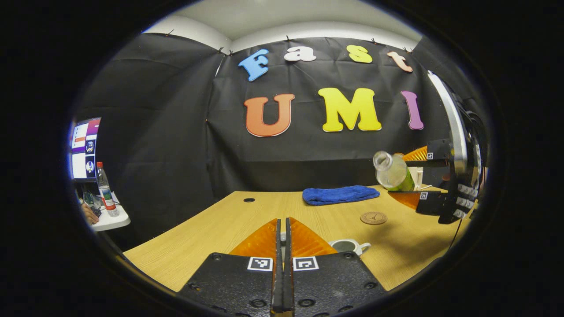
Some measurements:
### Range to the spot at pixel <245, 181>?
32.0 in

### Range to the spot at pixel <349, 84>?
25.4 in

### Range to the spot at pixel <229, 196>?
26.2 in

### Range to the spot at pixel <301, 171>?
28.4 in

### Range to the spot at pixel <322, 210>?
18.6 in

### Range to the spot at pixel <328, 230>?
12.7 in

